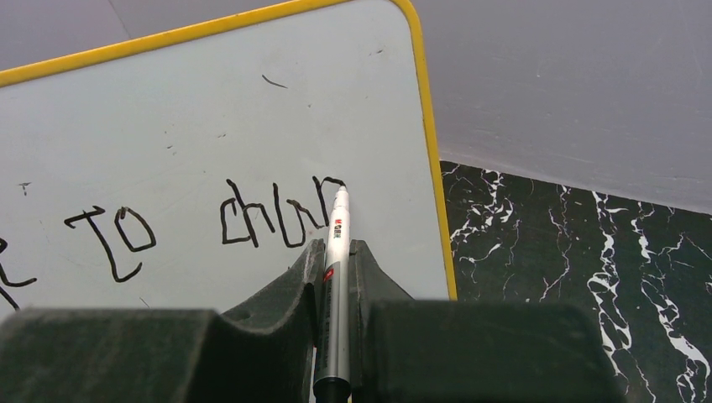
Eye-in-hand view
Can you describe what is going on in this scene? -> A dark gripper is holding a marker against a whiteboard with a yellow border, where there is black handwriting. To the right of the board are a plain light wall and a dark green or black surface with white marble-like veins.
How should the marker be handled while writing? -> Grip it firmly and press the tip lightly.
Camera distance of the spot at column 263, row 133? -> Around 19.2 centimetres
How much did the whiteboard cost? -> The photo can't show its price.
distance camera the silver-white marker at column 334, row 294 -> Around 10.5 centimetres
